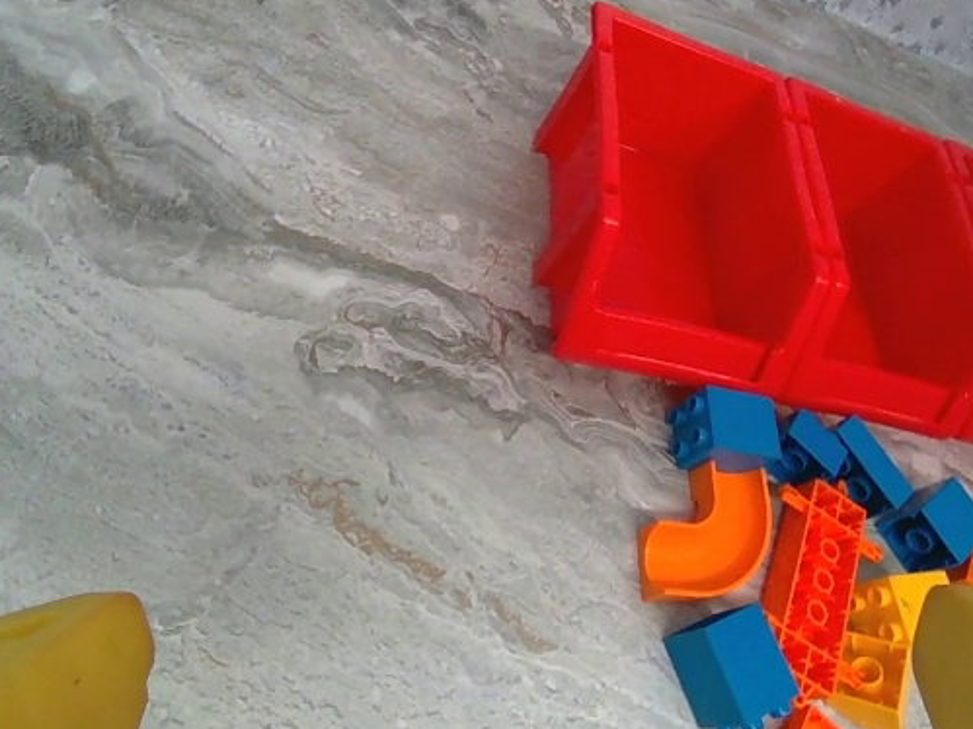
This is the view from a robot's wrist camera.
[request] To bring the blue brick at x=934, y=531 to the blue cube at x=736, y=677, is the motion to the right or to the left in the image?
A: left
B: right
[reply] A
[request] Image-space vertical direction needed to move the blue cube at x=736, y=677 onto the blue brick at x=934, y=531: up or down?
A: up
B: down
[reply] A
